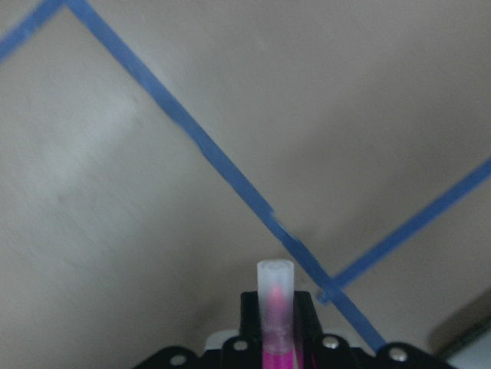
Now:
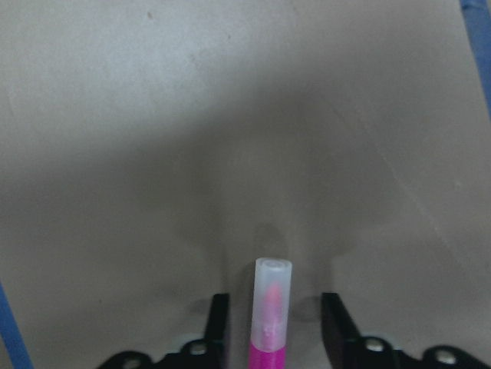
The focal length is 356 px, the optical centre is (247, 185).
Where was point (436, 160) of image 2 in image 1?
out of view
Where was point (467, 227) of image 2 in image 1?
out of view
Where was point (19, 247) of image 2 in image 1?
out of view
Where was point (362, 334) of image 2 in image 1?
on the gripper
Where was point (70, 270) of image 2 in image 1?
out of view
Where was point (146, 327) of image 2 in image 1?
out of view
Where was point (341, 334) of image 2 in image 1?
on the gripper
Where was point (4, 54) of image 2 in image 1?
out of view
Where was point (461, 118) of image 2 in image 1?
out of view
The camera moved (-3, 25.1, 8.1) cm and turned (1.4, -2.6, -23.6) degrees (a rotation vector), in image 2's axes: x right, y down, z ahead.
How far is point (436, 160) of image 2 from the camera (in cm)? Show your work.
Same point in image 1: out of view, so can't triangulate
Estimated depth ≈ 15.1 cm
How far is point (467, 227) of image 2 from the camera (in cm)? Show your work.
Same point in image 1: out of view, so can't triangulate
Estimated depth ≈ 15.3 cm
